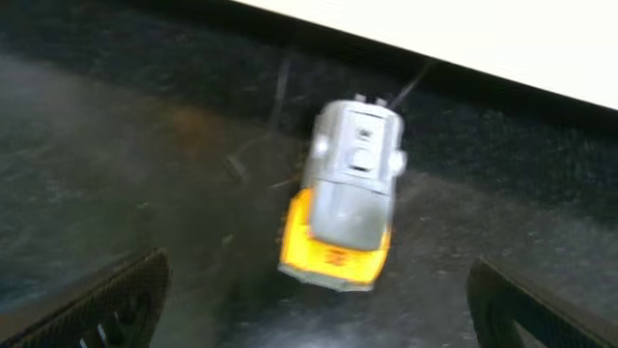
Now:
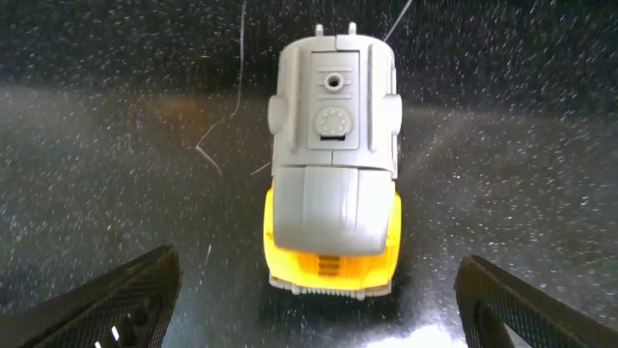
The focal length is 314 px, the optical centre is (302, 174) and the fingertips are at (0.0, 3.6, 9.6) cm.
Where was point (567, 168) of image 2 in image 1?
[496, 228]
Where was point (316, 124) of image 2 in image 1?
[350, 157]
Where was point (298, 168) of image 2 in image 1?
[333, 184]
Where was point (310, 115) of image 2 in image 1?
[346, 151]
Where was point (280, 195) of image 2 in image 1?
[319, 199]
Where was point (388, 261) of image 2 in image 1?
[374, 265]
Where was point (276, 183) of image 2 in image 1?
[315, 191]
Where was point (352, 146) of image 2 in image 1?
[371, 177]
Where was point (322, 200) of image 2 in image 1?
[348, 207]
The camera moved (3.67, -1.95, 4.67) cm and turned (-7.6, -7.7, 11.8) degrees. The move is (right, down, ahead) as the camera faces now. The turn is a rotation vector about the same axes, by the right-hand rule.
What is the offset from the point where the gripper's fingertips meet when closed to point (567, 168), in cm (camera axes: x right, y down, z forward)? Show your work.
In image 1: (496, 228)
Lens distortion: small
Without the rotation = (496, 228) rotated by (7.6, 7.7, -11.8) degrees = (562, 140)
Parallax in y = 140 - 168 = -28 px
Pixels from centre = 140 - 174 = -34 px
Depth = (focal length * move down - pixels from centre * move ahead) / parallax = (314 * (-1.95) - (-34) * 4.67) / (-28) = (-612.3 - (-158.78)) / (-28) = -453.52 / (-28) = 16.2 cm
Right of the camera ~ 13.9 cm
Down from the camera ~ -0.3 cm
From the fingertips = (right, down, depth) - fingertips = (13.9, -0.3, 16.2) - (0.0, 3.6, 9.6) = (13.9, -3.9, 6.6) cm
Would the fingertips close on that exact spot? no
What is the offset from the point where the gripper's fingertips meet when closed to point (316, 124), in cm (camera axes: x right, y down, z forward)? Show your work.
In image 1: (350, 157)
Lens distortion: small
Without the rotation = (350, 157) rotated by (7.6, 7.7, -11.8) degrees = (386, 99)
Parallax in x = 386 - 316 = 70 px
Pixels from centre = 386 - 302 = 84 px
Depth = (focal length * move right - pixels from centre * move ahead) / parallax = (314 * 3.67 - 84 * 4.67) / 70 = (1152.38 - 392.28) / 70 = 760.1 / 70 = 10.9 cm
Right of the camera = (x - centre x) * depth / focal length = (316 - 302) * 10.9 / 314 = 0.5 cm
Down from the camera = (y - centre y) * depth / focal length = (124 - 174) * 10.9 / 314 = -1.7 cm
From the fingertips = (right, down, depth) - fingertips = (0.5, -1.7, 10.9) - (0.0, 3.6, 9.6) = (0.5, -5.3, 1.3) cm
Would the fingertips close on that exact spot? no
